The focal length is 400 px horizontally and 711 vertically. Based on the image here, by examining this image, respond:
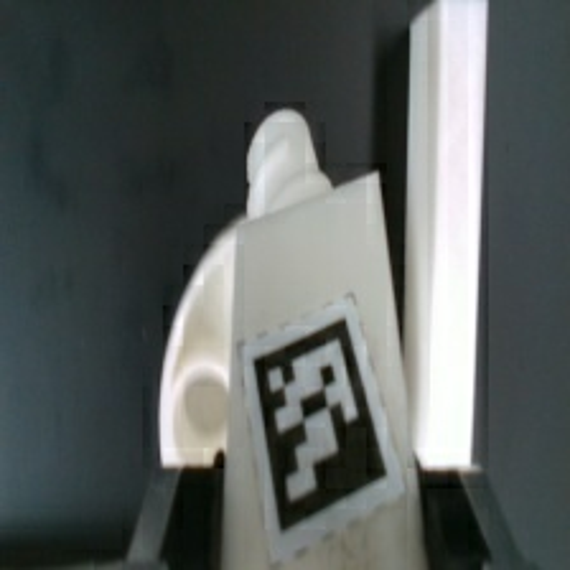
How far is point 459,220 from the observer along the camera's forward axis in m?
0.170

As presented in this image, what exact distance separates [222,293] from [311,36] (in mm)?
79

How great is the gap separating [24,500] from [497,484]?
23.6 centimetres

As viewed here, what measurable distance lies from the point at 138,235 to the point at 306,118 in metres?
0.084

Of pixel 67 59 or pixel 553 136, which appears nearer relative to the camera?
pixel 67 59

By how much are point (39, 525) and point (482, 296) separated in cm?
22.5

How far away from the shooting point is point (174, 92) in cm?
18.3

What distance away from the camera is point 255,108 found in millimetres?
187

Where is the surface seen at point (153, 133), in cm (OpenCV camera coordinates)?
(-6.1, -3.8, 18.3)

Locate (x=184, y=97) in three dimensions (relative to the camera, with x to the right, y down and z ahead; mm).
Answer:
(-48, -47, 183)

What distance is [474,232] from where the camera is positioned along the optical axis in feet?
0.562

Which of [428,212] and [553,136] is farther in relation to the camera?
[553,136]

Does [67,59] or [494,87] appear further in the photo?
[494,87]

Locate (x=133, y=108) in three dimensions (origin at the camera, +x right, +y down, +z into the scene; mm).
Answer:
(-70, -44, 181)

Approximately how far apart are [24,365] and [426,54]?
0.644 feet

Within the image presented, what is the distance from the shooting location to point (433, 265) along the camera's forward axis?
17.2cm

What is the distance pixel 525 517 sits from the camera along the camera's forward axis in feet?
0.714

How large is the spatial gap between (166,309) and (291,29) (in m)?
0.094

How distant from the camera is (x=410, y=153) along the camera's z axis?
0.631ft

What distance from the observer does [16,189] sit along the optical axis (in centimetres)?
17.8

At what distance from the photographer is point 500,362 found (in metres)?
0.210
